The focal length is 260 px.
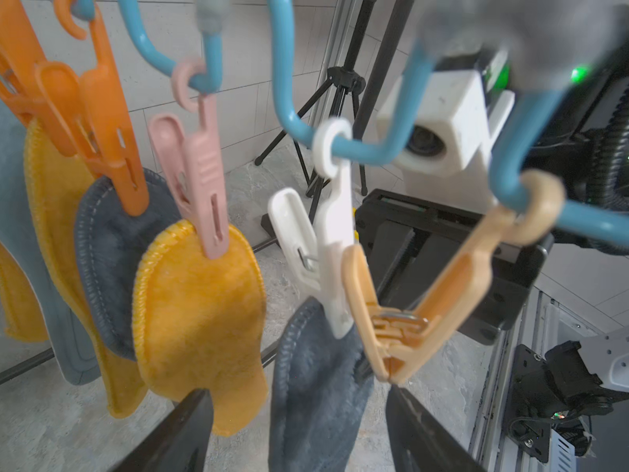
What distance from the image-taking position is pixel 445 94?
0.095m

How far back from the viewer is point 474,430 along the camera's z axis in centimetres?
44.8

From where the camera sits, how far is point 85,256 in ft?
0.370

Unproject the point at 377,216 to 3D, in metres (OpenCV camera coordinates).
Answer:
(0.039, -0.011, 0.171)

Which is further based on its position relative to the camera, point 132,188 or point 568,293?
point 568,293

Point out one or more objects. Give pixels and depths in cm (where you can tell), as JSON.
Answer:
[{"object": "tan clip", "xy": [403, 318]}, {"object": "white clip", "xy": [325, 265]}, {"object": "pink clip", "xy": [199, 184]}, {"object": "orange clip", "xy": [109, 143], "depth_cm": 10.7}, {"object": "orange-yellow insole", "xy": [199, 318]}]

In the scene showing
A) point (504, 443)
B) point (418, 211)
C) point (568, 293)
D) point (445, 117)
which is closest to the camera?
point (445, 117)

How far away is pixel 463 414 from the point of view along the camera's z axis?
46.0 cm

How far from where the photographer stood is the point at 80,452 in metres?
0.289

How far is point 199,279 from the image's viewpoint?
0.364ft

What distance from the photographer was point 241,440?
0.344 m

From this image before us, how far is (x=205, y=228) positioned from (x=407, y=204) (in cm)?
12.3

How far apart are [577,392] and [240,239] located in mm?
561

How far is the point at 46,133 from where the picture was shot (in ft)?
0.379

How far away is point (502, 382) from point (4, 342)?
2.699 ft

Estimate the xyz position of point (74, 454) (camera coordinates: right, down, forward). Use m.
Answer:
(-0.287, 0.243, 0.287)

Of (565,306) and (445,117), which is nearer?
(445,117)
